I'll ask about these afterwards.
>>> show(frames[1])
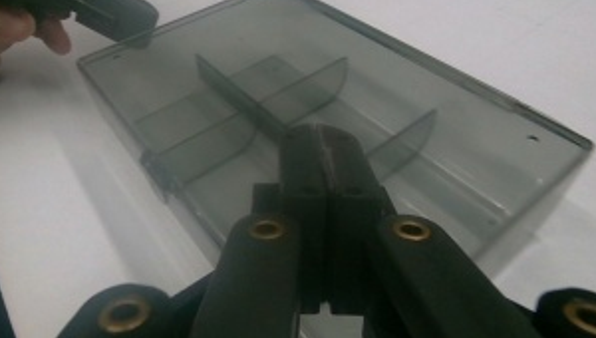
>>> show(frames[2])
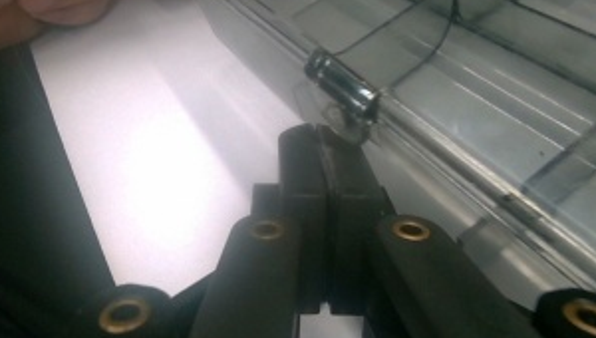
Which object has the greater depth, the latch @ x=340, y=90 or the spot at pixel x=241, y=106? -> the spot at pixel x=241, y=106
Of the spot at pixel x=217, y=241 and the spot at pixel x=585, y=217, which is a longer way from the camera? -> the spot at pixel x=217, y=241
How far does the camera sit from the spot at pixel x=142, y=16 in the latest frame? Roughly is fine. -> 206 millimeters
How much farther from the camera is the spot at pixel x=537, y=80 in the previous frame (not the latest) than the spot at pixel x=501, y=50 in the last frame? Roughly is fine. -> 113 millimeters
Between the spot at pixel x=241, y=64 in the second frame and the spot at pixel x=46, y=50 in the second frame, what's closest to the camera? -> the spot at pixel x=241, y=64 in the second frame
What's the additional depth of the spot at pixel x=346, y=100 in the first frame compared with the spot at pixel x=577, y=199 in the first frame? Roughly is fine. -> 47 millimeters
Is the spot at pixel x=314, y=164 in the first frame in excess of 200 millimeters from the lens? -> no
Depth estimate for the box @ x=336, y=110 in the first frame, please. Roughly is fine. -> 235 millimeters
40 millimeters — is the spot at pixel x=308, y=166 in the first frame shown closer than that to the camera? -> no
